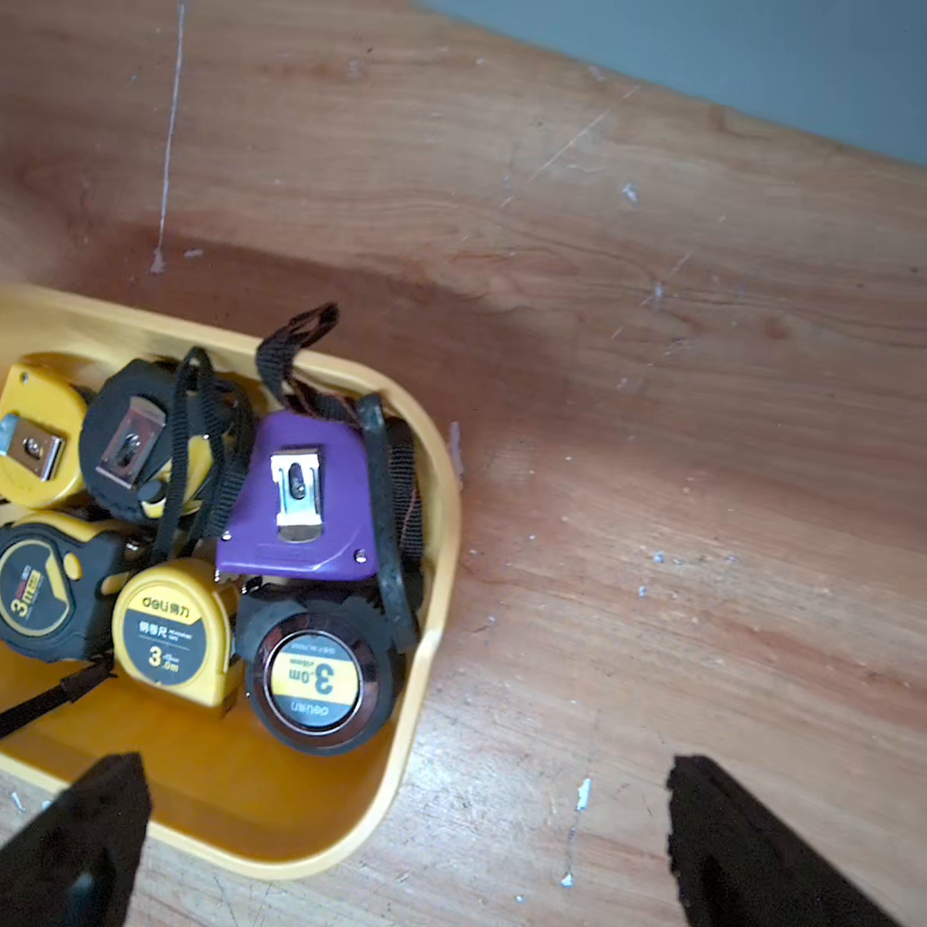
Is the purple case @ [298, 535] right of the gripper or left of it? Looks like left.
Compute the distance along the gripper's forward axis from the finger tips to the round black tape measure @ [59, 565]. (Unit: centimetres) About 12.5 centimetres along the axis.
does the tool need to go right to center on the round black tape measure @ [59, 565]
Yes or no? no
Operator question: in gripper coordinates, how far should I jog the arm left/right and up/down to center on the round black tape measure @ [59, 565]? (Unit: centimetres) Go 15.0 centimetres left and 4.4 centimetres down.
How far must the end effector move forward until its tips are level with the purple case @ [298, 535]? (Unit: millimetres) 113 millimetres forward.
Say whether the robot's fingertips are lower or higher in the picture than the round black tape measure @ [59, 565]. In the picture, the robot's fingertips appear lower than the round black tape measure @ [59, 565].
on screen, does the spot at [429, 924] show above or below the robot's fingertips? The spot at [429, 924] appears below the robot's fingertips in the picture.
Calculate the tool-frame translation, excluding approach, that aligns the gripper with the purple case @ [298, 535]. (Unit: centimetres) The gripper should go 4.6 centimetres left and 2.3 centimetres down.
